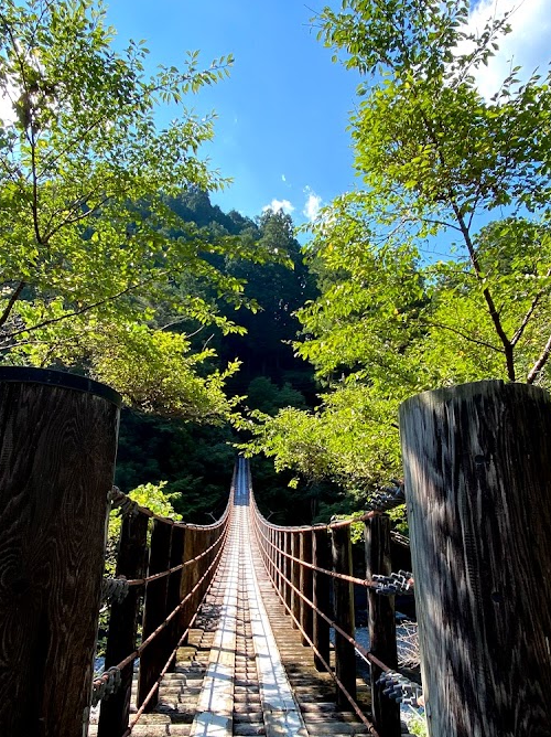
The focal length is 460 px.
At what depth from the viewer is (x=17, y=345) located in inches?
163

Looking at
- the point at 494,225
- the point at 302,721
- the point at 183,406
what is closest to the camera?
the point at 302,721

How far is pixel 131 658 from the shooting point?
1.39 meters

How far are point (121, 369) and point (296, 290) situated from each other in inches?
1138

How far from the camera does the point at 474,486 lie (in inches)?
29.5

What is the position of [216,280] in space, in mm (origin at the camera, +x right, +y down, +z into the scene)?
(-525, -756, 4208)

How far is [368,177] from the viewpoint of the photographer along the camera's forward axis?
384 cm

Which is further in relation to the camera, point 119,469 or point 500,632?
point 119,469

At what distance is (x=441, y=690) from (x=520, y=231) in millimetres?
3415

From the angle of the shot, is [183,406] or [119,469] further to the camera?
[119,469]

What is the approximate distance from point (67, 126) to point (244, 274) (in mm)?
28730

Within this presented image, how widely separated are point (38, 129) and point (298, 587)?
13.3 feet

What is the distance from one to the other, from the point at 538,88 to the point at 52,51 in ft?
11.4

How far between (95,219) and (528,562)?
13.9 ft

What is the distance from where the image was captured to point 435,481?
80 cm

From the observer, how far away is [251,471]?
84.0 feet

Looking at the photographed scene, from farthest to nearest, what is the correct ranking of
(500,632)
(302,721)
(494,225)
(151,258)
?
1. (151,258)
2. (494,225)
3. (302,721)
4. (500,632)

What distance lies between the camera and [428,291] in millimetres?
3675

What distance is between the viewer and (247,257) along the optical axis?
4210mm

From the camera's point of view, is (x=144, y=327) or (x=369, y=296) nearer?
(x=369, y=296)

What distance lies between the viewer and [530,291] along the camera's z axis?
3.36 meters

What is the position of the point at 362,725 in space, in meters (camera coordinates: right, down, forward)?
(0.38, 1.56, 1.88)

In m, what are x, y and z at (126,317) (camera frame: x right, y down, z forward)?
(-1.31, -0.42, 4.10)
